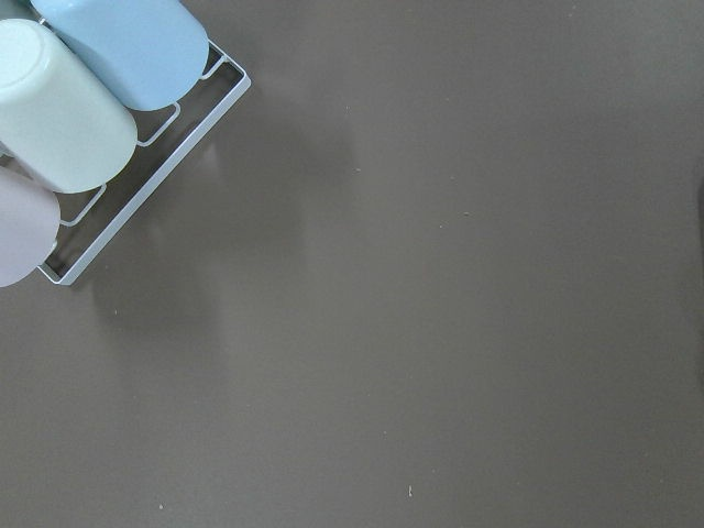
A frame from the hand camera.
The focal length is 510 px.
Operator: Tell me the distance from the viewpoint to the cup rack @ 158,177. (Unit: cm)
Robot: 40.9
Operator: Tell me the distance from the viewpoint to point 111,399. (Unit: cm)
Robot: 39.5
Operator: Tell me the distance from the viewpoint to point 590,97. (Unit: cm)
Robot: 38.7
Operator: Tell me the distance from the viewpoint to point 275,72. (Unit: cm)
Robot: 41.5
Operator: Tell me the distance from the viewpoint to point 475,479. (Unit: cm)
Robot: 36.2
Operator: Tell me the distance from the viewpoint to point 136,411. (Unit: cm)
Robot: 39.2
